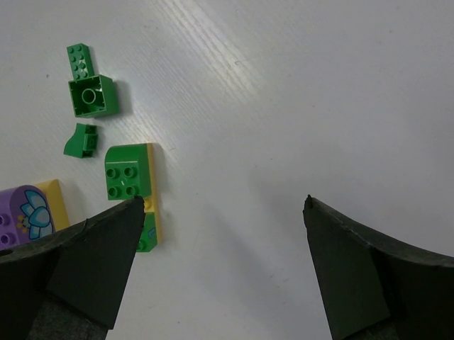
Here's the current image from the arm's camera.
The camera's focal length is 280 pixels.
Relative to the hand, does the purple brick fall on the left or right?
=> left
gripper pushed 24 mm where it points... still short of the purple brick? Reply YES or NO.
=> YES
